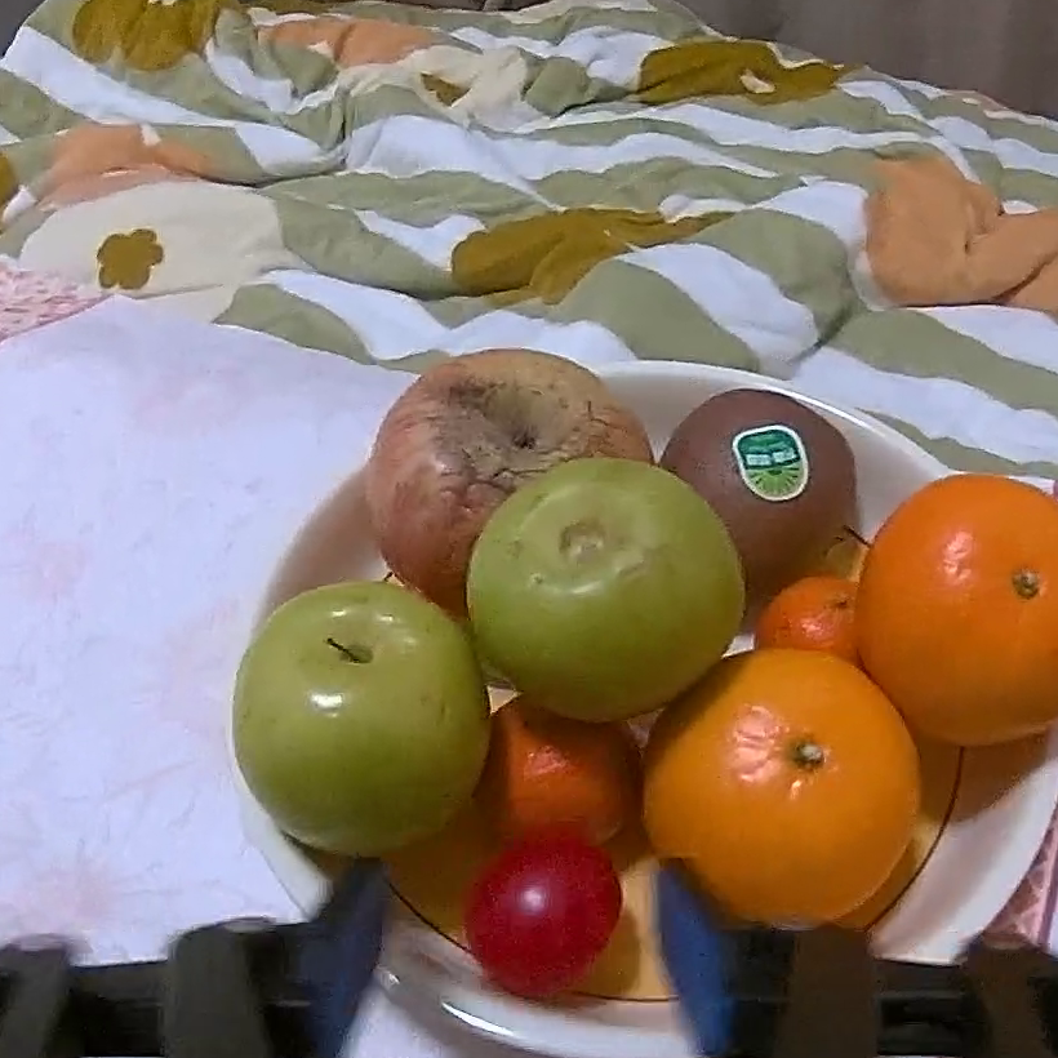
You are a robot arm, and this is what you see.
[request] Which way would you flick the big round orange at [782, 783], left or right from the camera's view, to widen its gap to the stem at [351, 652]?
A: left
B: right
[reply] B
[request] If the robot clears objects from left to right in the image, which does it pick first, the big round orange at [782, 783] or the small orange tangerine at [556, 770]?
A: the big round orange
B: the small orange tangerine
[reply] B
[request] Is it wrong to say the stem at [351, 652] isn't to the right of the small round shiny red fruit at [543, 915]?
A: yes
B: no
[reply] B
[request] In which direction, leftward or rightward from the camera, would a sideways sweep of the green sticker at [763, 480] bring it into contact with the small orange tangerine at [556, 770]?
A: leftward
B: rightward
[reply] A
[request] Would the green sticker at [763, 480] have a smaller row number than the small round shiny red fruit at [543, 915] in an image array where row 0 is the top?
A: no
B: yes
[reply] B
